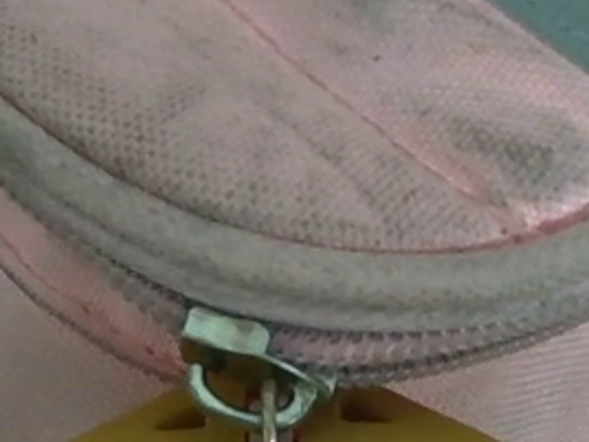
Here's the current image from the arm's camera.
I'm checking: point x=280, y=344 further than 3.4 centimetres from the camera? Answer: Yes.
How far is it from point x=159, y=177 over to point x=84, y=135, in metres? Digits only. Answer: 0.009
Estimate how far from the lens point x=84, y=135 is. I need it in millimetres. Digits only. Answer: 84
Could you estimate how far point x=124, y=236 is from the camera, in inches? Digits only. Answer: 3.2
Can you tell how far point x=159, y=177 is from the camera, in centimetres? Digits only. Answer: 8.3
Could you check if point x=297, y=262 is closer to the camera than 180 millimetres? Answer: Yes.
